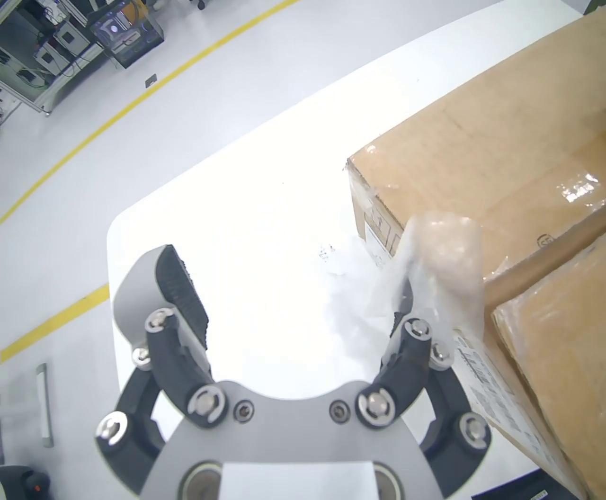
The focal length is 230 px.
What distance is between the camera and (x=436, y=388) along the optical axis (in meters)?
0.075

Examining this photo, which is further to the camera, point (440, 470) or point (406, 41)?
point (406, 41)

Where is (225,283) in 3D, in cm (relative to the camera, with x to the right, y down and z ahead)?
(-10.9, 5.0, 35.8)

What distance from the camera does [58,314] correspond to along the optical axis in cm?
134.7

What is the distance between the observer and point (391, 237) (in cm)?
16.7

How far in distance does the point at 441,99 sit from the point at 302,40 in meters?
1.716

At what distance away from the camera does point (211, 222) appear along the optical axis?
39.8 centimetres

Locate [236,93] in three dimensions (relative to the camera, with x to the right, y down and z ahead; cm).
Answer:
(-36.9, -99.9, 139.3)

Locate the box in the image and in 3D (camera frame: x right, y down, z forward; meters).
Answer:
[496, 141], at (0.127, -0.069, 0.133)

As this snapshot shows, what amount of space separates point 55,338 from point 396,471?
2037mm

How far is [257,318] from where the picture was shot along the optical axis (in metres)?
0.327

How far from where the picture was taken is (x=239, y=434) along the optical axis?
0.053 meters

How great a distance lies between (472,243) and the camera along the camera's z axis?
0.109 metres

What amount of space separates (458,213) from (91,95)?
3.164 m

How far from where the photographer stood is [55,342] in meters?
1.295

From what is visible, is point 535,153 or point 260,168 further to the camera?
point 260,168

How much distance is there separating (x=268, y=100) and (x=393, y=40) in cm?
75.8

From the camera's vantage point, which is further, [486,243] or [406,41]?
[406,41]
